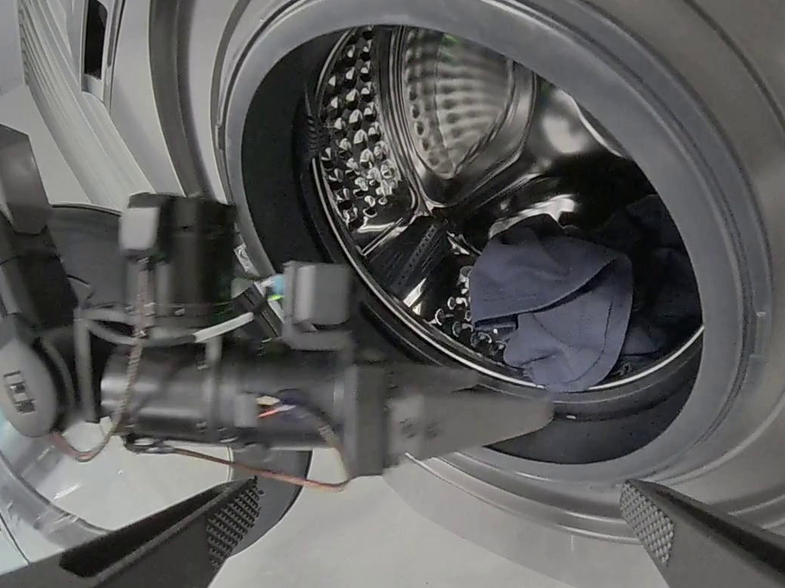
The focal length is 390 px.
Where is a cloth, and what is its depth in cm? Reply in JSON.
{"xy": [557, 294], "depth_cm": 30.8}
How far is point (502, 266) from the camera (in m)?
0.348
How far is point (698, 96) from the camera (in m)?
0.082
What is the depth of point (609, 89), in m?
0.092
